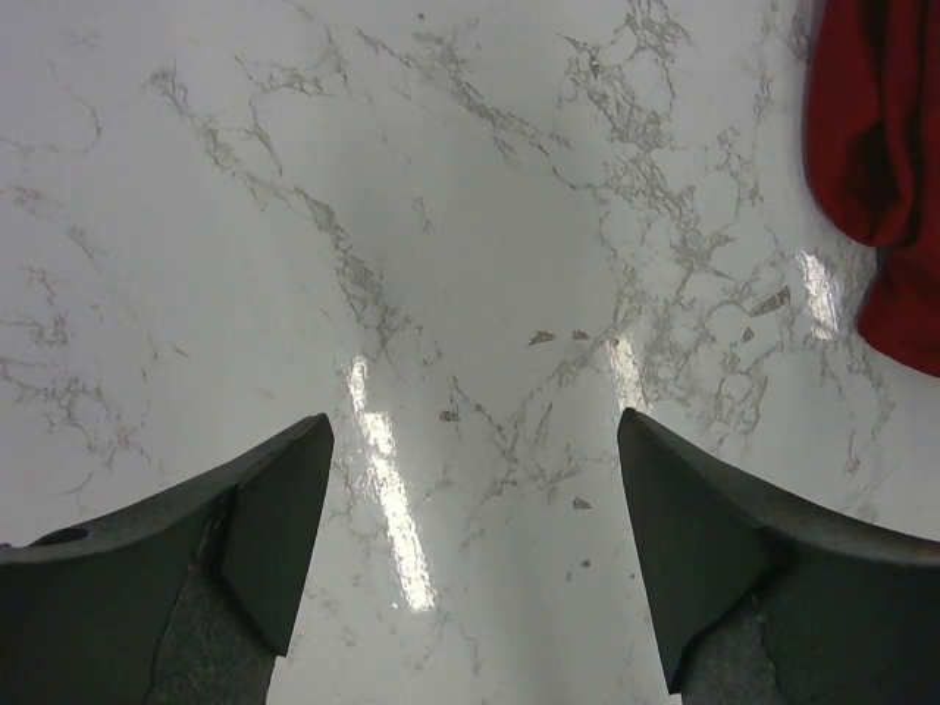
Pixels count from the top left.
If the camera turned away from the red cloth seen at (873, 110) by mistake, from which edge of the view would the red cloth seen at (873, 110) leave, left or right?
Right.
Hit the red cloth seen at (873, 110) sideways toward the nearest side edge of the frame. Which way is that, left or right?
Right.
